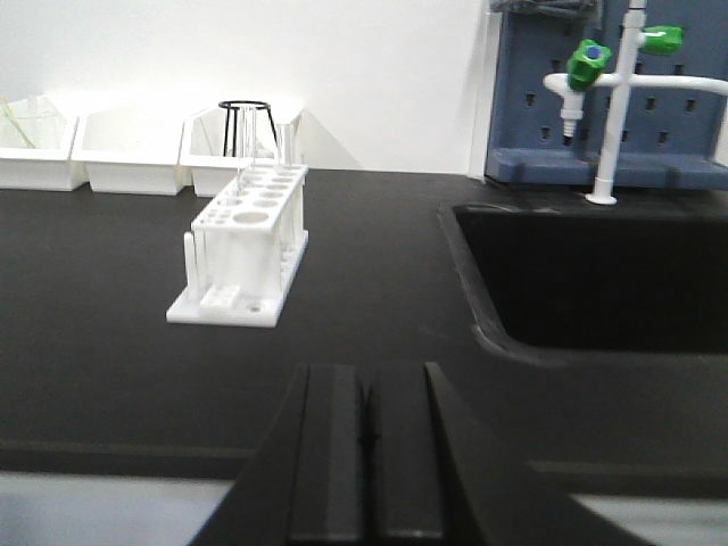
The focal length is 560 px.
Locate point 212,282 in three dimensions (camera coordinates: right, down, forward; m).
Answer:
(-0.142, 0.026, 0.527)

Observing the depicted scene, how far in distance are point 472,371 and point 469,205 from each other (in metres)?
0.461

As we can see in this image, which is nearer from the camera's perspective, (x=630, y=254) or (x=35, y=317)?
(x=35, y=317)

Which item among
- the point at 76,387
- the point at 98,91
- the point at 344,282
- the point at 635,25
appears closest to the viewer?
the point at 76,387

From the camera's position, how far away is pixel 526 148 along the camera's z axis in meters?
1.011

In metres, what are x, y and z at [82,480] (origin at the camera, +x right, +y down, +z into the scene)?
(-0.182, 0.146, 0.368)

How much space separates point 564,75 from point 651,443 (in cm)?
55.2

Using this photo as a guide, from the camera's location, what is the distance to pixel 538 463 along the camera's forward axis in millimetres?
364

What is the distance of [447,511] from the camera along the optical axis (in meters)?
0.080

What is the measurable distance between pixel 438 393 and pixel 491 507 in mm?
36

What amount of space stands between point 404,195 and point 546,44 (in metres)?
0.349

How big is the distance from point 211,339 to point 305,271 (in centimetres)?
16.4

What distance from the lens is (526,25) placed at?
3.064 ft

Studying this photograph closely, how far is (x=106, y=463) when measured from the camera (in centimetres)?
36.4

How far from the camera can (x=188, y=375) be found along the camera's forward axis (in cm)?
43.7

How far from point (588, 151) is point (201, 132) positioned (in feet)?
2.172

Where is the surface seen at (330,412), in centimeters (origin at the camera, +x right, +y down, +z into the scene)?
(-0.6, 2.8, 10.0)

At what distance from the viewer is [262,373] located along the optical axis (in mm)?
442

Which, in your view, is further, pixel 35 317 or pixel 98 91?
pixel 98 91

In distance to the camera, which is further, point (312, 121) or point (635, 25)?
point (312, 121)

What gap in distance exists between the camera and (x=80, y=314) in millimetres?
516

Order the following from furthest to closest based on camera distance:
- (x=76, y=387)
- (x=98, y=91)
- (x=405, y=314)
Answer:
(x=98, y=91), (x=405, y=314), (x=76, y=387)

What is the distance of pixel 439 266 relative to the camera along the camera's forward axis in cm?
64.9
